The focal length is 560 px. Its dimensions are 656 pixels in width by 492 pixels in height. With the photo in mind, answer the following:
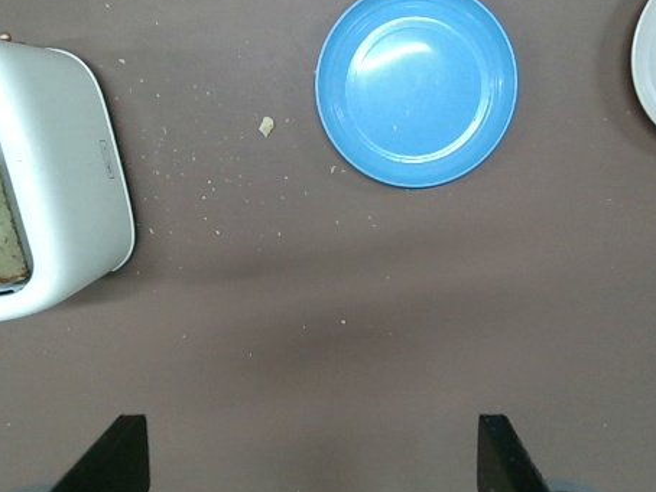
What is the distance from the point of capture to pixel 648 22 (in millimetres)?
523

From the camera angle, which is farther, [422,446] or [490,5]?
[422,446]

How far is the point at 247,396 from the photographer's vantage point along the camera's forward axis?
645 millimetres

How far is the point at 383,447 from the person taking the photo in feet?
2.153

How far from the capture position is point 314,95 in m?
0.566

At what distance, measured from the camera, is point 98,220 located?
0.510 meters

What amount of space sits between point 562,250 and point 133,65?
48.9cm

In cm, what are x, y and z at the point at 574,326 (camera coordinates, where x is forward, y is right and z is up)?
(61.7, 27.5, -9.0)

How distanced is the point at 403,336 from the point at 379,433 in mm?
121

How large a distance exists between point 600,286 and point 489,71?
267 millimetres

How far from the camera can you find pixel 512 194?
22.99 inches

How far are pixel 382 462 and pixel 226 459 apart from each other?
181 millimetres

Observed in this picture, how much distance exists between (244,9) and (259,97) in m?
0.087

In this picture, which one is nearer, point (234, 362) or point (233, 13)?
point (233, 13)

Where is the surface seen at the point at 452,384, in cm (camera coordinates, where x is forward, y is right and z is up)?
(63.6, 14.2, -15.6)

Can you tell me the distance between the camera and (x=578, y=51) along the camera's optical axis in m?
0.547

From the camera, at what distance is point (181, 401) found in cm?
64.9

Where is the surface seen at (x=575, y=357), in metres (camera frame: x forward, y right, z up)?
(0.625, 0.279, -0.125)

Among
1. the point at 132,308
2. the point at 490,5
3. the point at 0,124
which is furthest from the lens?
the point at 132,308

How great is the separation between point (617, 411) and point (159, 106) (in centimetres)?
61.0

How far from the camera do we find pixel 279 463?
664 mm

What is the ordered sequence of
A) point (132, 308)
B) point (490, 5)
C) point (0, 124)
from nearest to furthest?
1. point (0, 124)
2. point (490, 5)
3. point (132, 308)

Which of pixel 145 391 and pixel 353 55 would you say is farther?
pixel 145 391
